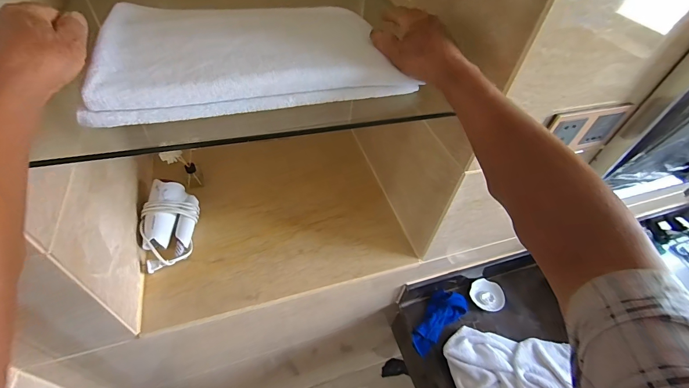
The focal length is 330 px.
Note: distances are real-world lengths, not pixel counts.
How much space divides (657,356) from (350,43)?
1.465ft

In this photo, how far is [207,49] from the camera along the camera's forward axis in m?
0.418

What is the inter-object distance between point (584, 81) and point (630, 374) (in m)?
0.438

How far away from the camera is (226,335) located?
1.448 metres

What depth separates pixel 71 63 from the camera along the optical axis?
333mm

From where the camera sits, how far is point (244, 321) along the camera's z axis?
1.485m

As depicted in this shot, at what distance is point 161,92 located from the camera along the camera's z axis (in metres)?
0.359

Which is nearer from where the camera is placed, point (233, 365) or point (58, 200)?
point (58, 200)

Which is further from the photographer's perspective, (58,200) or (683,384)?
(58,200)

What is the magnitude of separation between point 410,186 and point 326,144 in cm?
34.1

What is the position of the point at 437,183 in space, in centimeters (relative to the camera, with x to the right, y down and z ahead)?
(18.9, -2.1, 66.7)

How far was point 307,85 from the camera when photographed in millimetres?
410

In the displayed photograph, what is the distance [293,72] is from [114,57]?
0.212 metres

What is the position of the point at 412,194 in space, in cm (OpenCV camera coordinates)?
(15.9, 0.1, 76.9)

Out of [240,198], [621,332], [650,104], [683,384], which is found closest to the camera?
[683,384]

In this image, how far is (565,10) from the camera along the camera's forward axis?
382 mm

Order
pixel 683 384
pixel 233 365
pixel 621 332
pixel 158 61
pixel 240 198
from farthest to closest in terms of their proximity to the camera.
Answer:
pixel 233 365 > pixel 240 198 > pixel 158 61 > pixel 621 332 > pixel 683 384

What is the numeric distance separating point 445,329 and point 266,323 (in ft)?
3.001

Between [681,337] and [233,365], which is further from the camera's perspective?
[233,365]

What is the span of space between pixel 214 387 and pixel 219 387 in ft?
0.068

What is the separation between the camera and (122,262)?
619 millimetres

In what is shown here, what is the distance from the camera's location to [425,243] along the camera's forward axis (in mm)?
744

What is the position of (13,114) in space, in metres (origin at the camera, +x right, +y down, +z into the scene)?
(-0.273, -0.066, 0.270)
